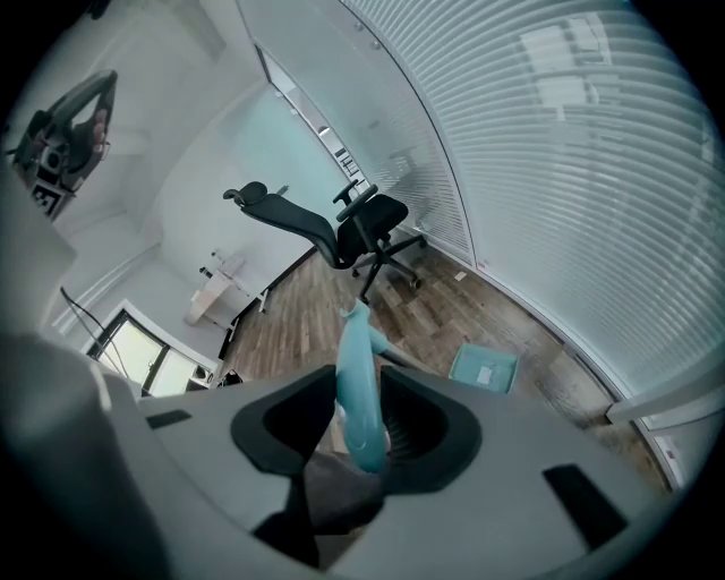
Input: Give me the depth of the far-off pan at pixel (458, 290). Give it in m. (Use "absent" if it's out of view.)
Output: absent
Input: How far does the wooden floor at pixel (431, 312) lie from the point of view of this shot? Give it in m. (Use "absent" if it's out of view.)
Output: Around 0.89 m
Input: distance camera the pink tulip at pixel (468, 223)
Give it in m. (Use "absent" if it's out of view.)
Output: absent
Input: what is distance between pixel (306, 344) and pixel (483, 164)
Give it in m.
Output: Around 1.50 m
Input: How far is it from pixel (421, 257) over to pixel (298, 356)? Give it in m.
Output: Around 1.22 m
